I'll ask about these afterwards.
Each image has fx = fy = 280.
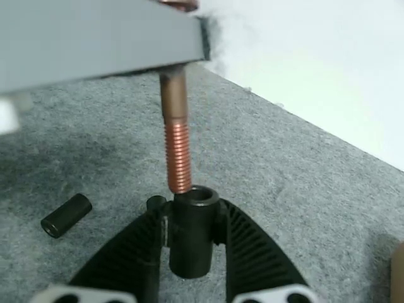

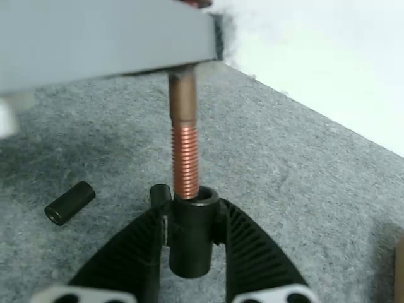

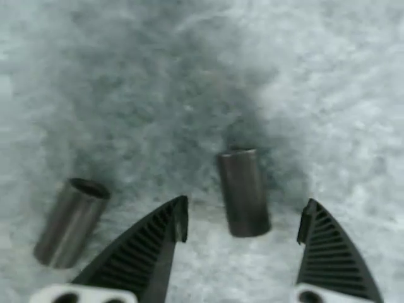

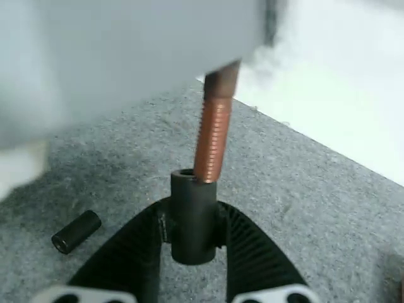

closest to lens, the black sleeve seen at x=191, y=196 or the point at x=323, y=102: the black sleeve seen at x=191, y=196
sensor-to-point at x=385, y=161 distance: 16.5 in
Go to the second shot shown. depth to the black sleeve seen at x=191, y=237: 4.6 in
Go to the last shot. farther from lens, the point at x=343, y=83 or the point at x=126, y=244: the point at x=343, y=83
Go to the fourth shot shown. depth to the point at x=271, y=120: 19.4 in
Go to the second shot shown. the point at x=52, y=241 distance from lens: 8.0 in
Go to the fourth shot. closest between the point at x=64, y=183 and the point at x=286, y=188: the point at x=64, y=183
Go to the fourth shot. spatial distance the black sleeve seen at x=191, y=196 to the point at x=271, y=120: 16.0 in
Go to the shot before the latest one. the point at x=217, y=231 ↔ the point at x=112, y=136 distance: 2.5 in
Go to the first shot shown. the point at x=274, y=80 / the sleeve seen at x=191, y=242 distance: 15.8 in
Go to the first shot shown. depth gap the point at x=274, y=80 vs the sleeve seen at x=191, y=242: 13.9 in
